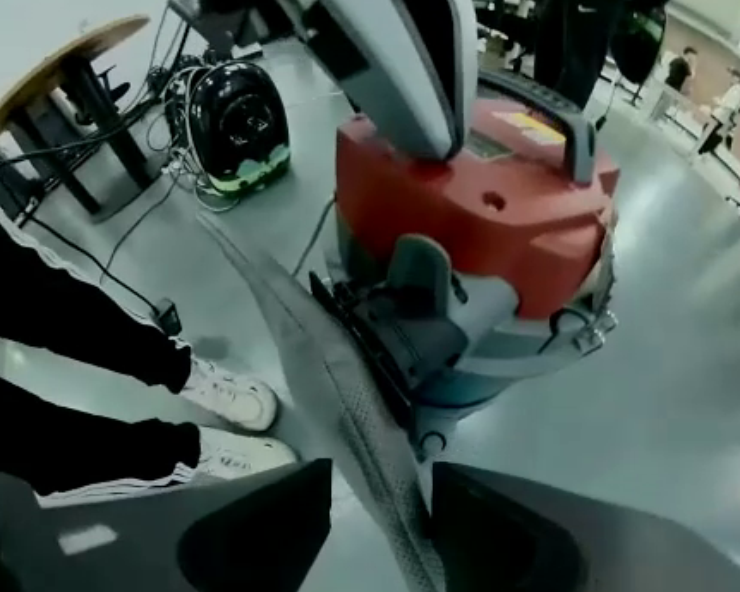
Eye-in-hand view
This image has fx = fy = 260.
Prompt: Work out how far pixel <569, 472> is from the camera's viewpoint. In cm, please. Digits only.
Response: 34.5

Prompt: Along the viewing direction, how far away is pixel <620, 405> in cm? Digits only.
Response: 39.7

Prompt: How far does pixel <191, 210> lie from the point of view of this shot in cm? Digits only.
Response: 76.6

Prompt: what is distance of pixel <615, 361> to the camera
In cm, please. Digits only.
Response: 44.7

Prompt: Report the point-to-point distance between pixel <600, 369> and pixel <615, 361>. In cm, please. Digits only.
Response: 6.5

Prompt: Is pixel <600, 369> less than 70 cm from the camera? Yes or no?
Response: yes

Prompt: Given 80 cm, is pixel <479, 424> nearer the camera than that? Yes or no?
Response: yes

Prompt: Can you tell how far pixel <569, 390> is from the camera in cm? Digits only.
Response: 42.1

